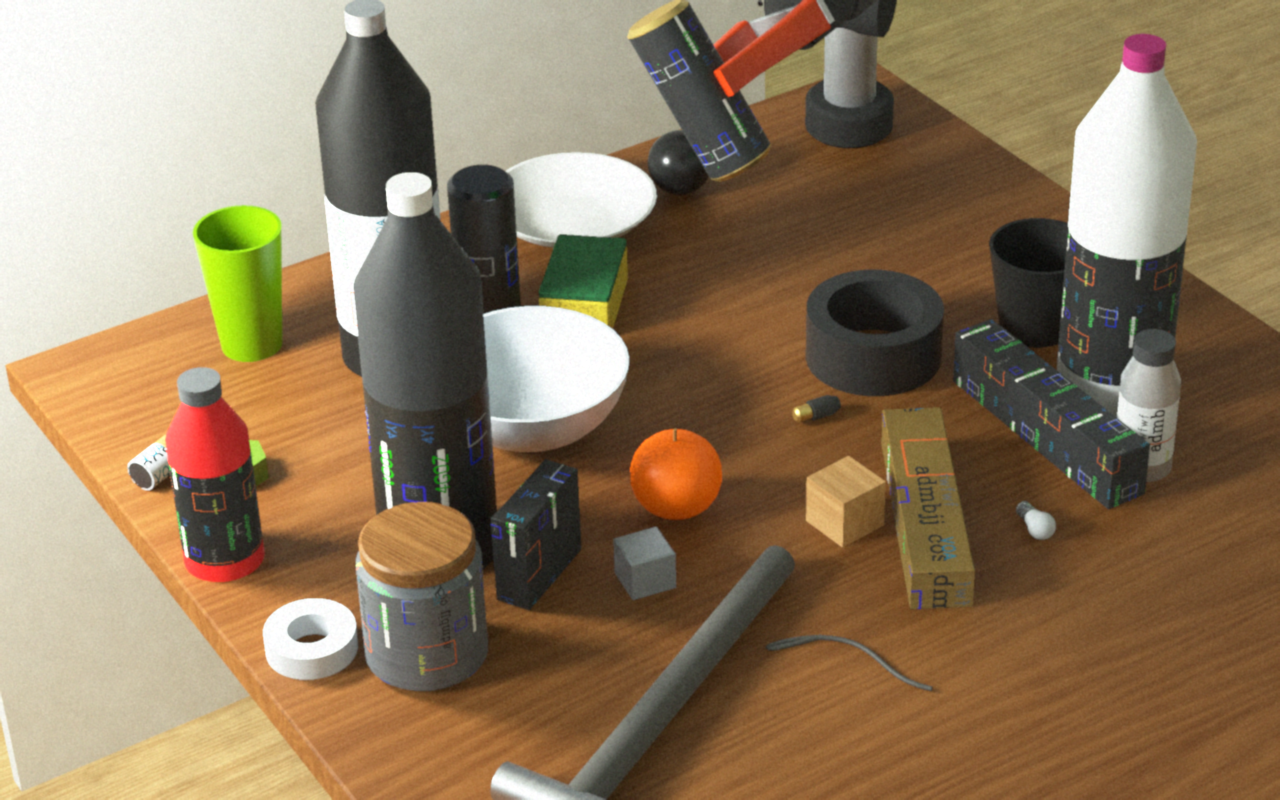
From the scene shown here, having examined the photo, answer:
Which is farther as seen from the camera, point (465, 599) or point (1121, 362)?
point (1121, 362)

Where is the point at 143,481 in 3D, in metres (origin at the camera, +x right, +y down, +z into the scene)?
(-0.376, 0.062, 2.079)

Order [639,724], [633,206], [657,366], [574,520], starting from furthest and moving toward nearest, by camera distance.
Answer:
1. [633,206]
2. [657,366]
3. [574,520]
4. [639,724]

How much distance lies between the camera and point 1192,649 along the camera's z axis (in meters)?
1.909

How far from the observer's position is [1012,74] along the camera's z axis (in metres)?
3.840

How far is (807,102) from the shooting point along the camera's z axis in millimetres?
2470

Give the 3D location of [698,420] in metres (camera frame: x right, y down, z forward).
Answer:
(0.046, 0.016, 2.139)

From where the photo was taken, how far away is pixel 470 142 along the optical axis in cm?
263.2

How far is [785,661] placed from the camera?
6.264 feet

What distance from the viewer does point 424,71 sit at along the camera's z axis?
2.560 metres

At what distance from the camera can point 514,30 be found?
8.510ft

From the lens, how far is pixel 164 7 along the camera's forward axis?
2372 mm

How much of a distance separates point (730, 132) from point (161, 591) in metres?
0.915

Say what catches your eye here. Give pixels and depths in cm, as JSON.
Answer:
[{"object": "jar", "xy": [421, 596], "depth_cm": 183.7}]

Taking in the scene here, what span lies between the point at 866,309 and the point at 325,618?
0.547 meters

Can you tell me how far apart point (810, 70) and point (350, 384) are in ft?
5.891

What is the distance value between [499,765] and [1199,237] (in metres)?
1.898

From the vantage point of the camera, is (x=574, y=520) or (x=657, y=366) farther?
(x=657, y=366)
